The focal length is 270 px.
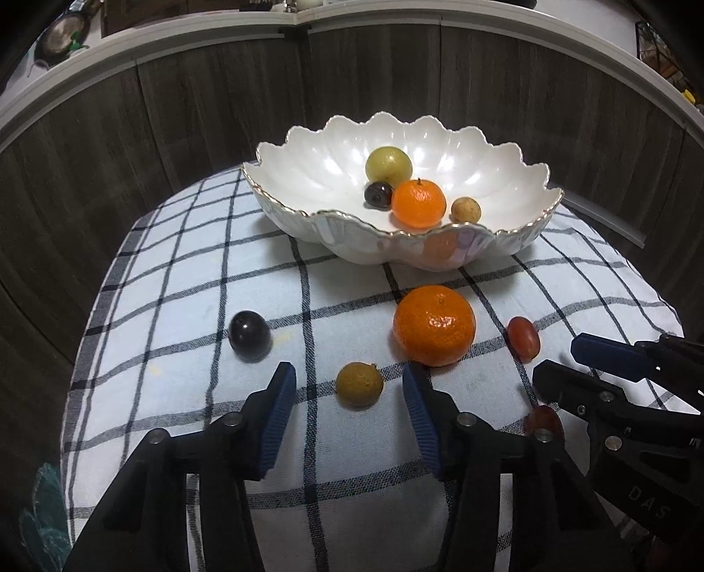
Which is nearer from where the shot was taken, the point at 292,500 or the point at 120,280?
the point at 292,500

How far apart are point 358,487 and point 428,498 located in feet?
0.11

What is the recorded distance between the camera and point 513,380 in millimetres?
128

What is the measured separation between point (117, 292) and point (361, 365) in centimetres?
24.2

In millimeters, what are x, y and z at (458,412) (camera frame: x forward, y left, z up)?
(80, -37, -38)

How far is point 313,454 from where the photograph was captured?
0.11 m

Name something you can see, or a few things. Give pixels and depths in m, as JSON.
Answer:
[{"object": "yellow-green fruit", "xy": [388, 164], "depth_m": 0.231}, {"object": "dark grape", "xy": [250, 337], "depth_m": 0.141}, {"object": "white scalloped bowl", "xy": [352, 247], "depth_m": 0.144}, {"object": "dark round fruit", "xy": [379, 194], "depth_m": 0.228}, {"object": "large mandarin", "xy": [434, 326], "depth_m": 0.123}, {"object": "brown longan", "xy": [360, 386], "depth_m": 0.120}]

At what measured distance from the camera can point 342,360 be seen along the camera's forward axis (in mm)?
148

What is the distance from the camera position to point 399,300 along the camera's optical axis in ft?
0.58

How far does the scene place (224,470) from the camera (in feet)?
0.18

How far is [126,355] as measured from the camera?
5.83 inches

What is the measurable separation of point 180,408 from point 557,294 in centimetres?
27.5

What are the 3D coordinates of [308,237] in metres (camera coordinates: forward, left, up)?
(0.171, 0.026, 0.040)

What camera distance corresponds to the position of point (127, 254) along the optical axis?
0.23 metres

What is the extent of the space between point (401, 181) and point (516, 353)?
18.5 cm

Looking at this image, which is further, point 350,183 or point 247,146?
point 247,146

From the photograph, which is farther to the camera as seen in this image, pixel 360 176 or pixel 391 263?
pixel 360 176

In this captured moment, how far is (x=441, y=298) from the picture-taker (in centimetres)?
13.0
